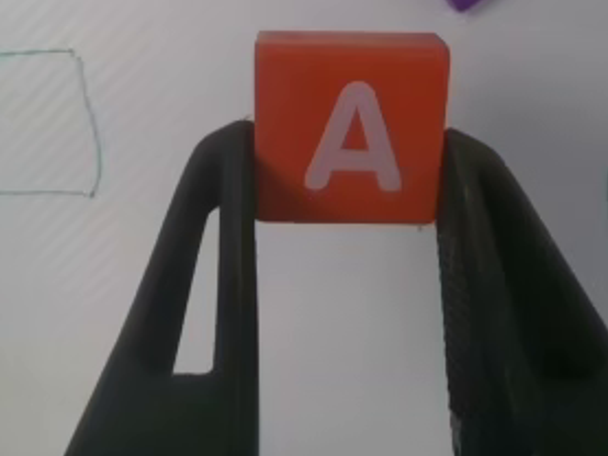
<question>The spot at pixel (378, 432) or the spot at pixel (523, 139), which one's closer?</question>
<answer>the spot at pixel (523, 139)</answer>
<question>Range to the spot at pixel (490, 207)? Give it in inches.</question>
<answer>4.1 in</answer>
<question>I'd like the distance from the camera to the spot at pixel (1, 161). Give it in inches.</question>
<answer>9.6 in</answer>
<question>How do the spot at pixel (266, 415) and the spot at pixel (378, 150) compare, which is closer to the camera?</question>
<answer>the spot at pixel (378, 150)</answer>
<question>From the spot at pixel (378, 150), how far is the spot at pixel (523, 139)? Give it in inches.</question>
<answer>5.5 in</answer>
